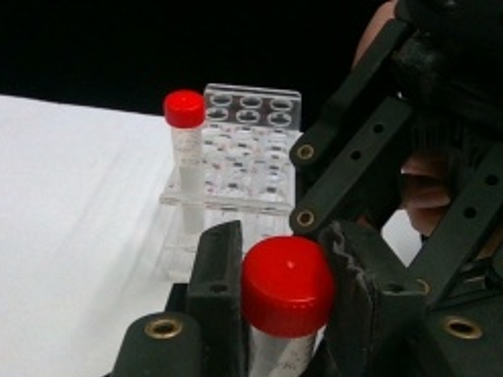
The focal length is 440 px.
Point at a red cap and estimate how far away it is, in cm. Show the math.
Location: (288, 282)
Opposite edges: (287, 237), (287, 337)
Size in the image = 337 - 237 = 100 px
Real size: about 2.1 cm
Depth = focal length * real size / size in the image = 440 * 2.1 / 100 = 9.2 cm
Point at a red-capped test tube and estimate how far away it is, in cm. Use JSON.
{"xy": [182, 102], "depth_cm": 22.8}
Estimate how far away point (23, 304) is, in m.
0.286
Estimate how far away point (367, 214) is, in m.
0.148
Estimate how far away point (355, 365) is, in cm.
7.9
